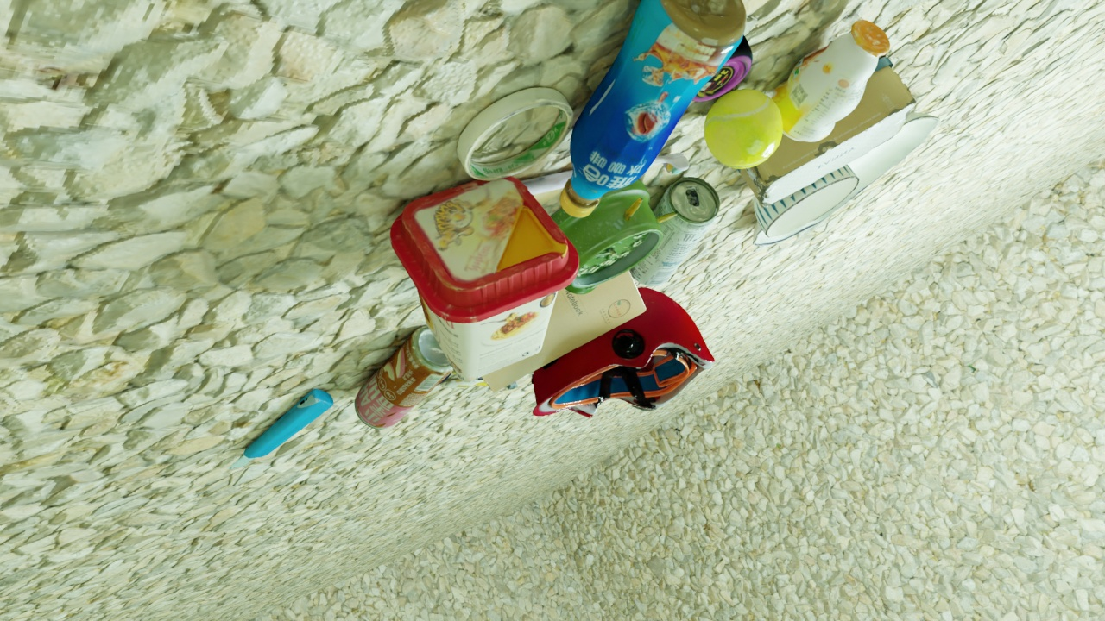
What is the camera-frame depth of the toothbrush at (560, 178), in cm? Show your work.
Edge pixels: (526, 186), (688, 161)
Physical size parallel to the image plane ~ 14.0 cm
Apparent size = sqrt((688 - 526)**2 + (186 - 161)**2) = 164 px
Focal length ~ 790 px
Distance from the camera = focal length * physical size / apparent size = 790 * 14.0 / 164 = 67.4 cm
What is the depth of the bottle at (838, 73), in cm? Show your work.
Edge pixels: (883, 30), (783, 131)
Physical size parallel to the image plane ~ 12.1 cm
Apparent size = sqrt((883 - 783)**2 + (131 - 30)**2) = 142 px
Distance from the camera = focal length * physical size / apparent size = 790 * 12.1 / 142 = 67.3 cm
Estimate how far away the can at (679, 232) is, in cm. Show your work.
Edge pixels: (704, 180), (644, 286)
Physical size parallel to the image plane ~ 13.1 cm
Apparent size = sqrt((704 - 644)**2 + (286 - 180)**2) = 122 px
Distance from the camera = focal length * physical size / apparent size = 790 * 13.1 / 122 = 84.8 cm
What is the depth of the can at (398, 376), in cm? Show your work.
Edge pixels: (359, 418), (438, 344)
Physical size parallel to the image plane ~ 11.8 cm
Apparent size = sqrt((438 - 359)**2 + (418 - 344)**2) = 108 px
Distance from the camera = focal length * physical size / apparent size = 790 * 11.8 / 108 = 86.3 cm
